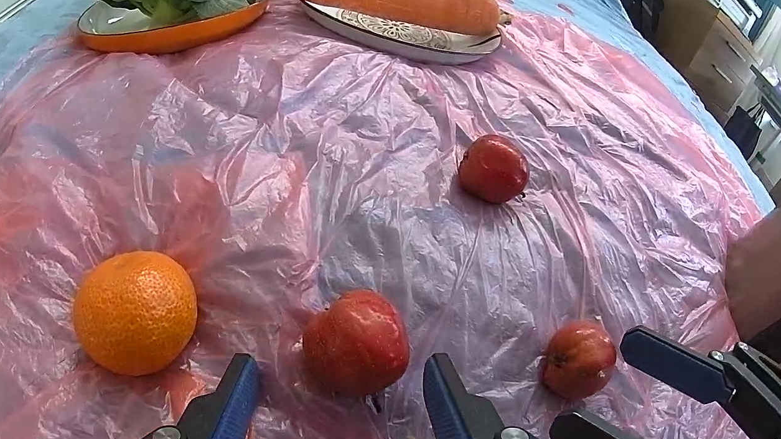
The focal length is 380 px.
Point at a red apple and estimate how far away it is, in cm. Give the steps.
Position in the image: (358, 351)
Endpoints: (311, 376), (400, 317)
Apparent size = √((400 − 311)² + (376 − 317)²) = 107 px
Real size ≈ 3.4 cm
Distance = focal length × real size ÷ apparent size = 380 × 3.4 ÷ 107 = 12.1 cm
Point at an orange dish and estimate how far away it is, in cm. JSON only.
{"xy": [112, 36], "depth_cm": 20.0}
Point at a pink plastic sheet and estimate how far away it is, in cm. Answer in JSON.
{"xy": [285, 157], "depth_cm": 16.3}
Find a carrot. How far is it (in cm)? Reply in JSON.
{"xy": [430, 3], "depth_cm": 25.2}
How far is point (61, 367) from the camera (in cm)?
10.3
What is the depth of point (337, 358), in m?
0.114
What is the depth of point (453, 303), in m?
0.143
